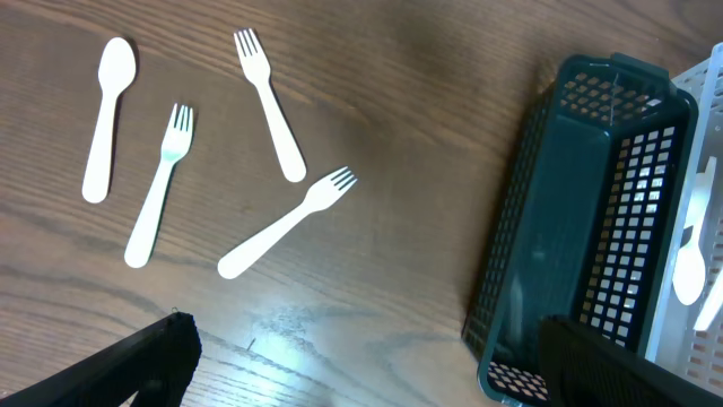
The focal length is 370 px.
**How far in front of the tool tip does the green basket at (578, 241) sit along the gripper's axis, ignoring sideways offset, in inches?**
10 in

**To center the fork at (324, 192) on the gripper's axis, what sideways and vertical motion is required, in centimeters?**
left: 4 cm; down: 8 cm

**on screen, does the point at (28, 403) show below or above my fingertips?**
below

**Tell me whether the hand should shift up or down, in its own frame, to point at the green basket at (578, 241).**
down

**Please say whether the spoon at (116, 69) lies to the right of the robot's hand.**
no

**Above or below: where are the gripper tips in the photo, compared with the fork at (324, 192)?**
below

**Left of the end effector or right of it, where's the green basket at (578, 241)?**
right

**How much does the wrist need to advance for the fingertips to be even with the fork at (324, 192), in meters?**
0.26 m

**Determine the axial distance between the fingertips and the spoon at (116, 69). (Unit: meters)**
0.31 m

